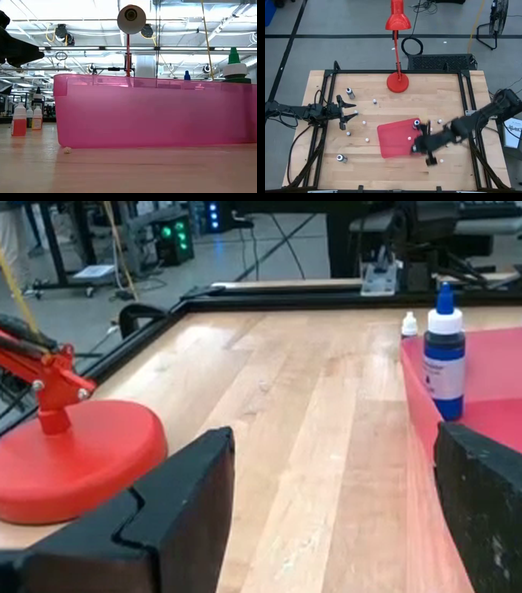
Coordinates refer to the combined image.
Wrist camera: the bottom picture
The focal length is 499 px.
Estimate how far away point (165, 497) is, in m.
0.07
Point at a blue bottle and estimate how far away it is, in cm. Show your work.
Location: (444, 361)
Endpoints: (424, 351), (464, 351)
Size in pixels = 464 - 424 = 40 px
Actual size: about 3.2 cm
Depth = focal length * actual size / size in pixels = 499 * 3.2 / 40 = 39.9 cm
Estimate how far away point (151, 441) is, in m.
0.41
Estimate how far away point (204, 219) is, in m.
4.14
